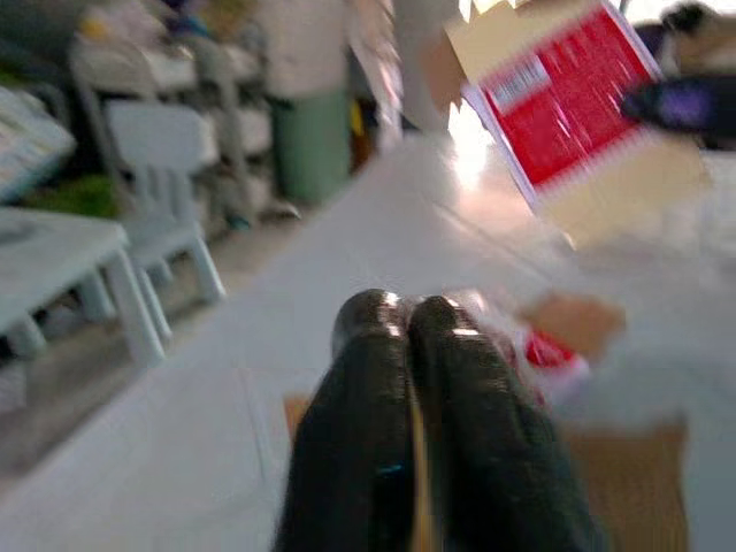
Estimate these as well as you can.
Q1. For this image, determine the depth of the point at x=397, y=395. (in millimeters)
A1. Measured from the camera, the point at x=397, y=395 is 63 mm away.

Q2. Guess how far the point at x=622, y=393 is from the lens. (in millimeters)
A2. Seen from the camera, the point at x=622, y=393 lies at a depth of 224 mm.

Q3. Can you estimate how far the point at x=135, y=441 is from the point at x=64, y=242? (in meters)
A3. The Euclidean distance from the point at x=64, y=242 to the point at x=135, y=441 measures 0.912 m.

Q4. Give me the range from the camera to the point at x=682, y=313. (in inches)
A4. In camera coordinates, the point at x=682, y=313 has a depth of 11.2 in.

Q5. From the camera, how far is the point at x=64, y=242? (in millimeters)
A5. The camera is separated from the point at x=64, y=242 by 942 mm.

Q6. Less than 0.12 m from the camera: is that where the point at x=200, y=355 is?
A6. No

